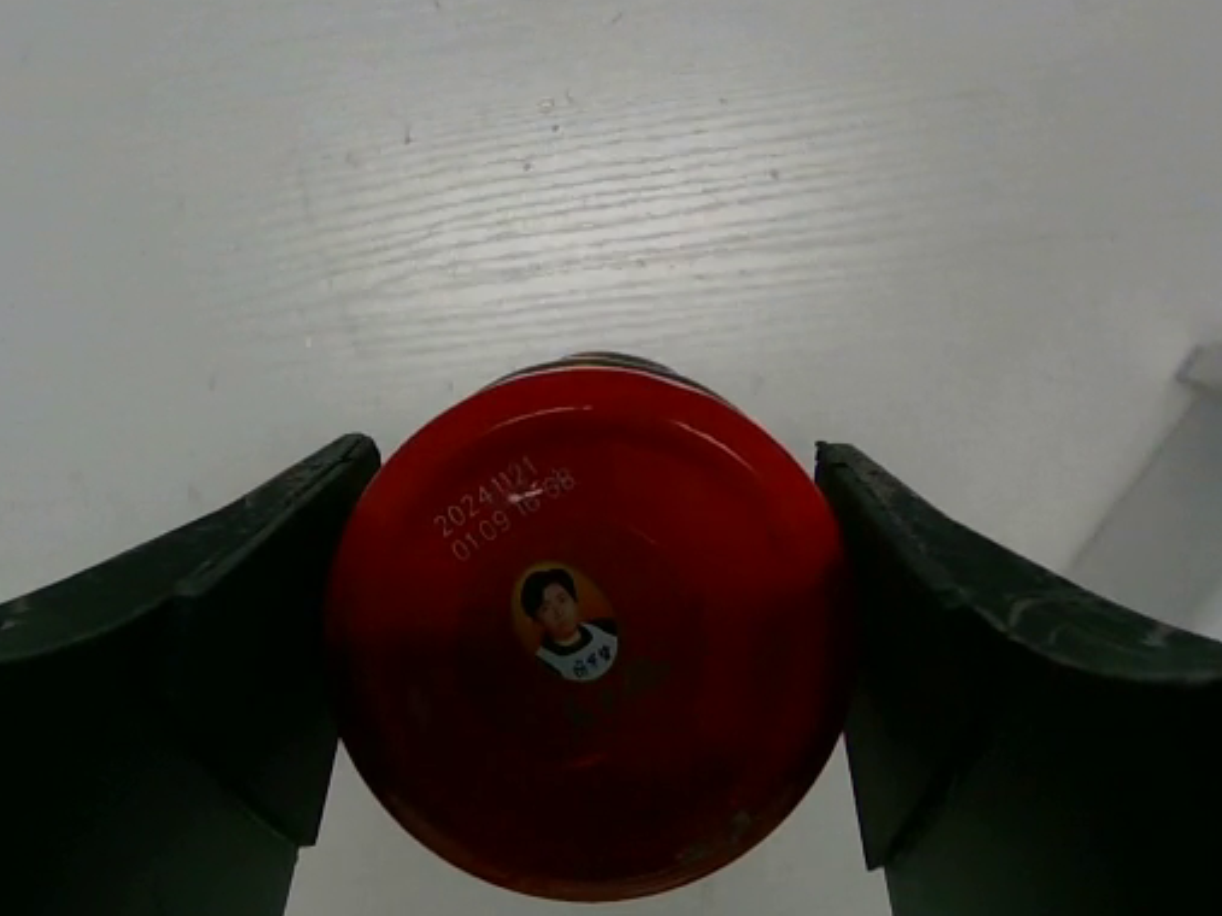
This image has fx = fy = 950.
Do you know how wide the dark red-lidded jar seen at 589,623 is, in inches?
2.3 in

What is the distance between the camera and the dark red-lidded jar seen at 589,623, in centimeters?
10.5 cm

